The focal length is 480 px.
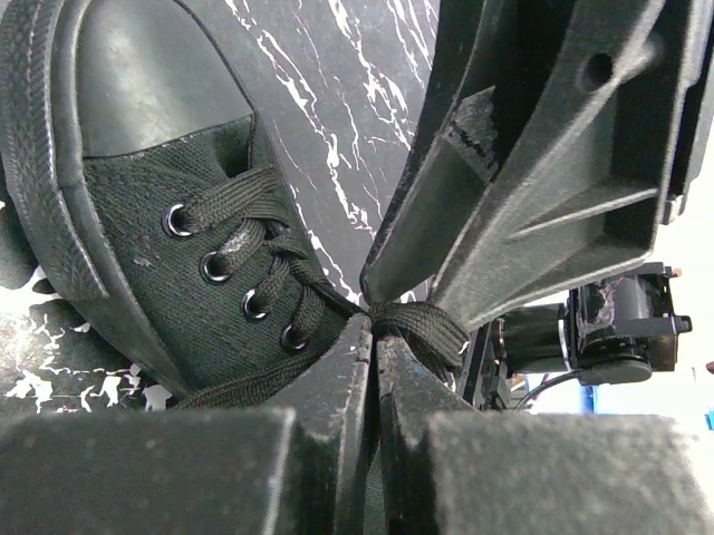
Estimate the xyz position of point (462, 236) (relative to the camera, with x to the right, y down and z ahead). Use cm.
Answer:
(2.8, -0.8, 12.7)

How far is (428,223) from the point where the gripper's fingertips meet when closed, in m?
0.04

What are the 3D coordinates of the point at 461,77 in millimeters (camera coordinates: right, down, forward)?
(31, -56, 140)

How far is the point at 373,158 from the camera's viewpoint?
12.28 inches

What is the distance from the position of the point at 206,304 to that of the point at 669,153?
0.439ft

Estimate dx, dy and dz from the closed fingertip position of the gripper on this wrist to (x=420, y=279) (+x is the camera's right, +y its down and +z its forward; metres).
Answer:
(0.016, -0.015, 0.009)

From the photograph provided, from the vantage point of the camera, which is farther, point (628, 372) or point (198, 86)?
point (628, 372)

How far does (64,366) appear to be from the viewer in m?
0.14

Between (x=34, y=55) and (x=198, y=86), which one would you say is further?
(x=198, y=86)

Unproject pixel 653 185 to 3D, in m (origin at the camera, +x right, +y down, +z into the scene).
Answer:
(0.085, -0.024, 0.133)

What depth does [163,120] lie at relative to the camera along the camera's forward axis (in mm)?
126

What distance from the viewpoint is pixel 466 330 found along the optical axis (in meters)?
0.13

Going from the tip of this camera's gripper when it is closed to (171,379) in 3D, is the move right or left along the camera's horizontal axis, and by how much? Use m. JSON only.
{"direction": "left", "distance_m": 0.060}

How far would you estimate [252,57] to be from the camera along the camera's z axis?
0.23 metres

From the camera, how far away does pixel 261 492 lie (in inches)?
1.28

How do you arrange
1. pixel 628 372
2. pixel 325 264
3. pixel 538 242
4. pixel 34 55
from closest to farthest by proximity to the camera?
pixel 34 55 → pixel 538 242 → pixel 325 264 → pixel 628 372

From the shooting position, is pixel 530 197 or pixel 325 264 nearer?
pixel 530 197

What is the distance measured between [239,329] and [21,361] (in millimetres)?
57

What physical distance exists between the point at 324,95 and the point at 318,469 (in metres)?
0.26

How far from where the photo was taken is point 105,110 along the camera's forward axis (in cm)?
11.9

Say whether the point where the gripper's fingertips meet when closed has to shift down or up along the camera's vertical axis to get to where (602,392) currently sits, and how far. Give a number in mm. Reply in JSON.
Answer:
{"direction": "down", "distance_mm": 198}

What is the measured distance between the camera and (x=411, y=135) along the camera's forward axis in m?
0.37

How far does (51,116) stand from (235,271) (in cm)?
5.7

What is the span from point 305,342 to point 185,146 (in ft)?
0.22

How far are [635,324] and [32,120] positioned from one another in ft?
1.21

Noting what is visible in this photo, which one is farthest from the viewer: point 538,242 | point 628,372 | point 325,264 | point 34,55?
point 628,372

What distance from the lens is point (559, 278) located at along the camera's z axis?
0.468 feet
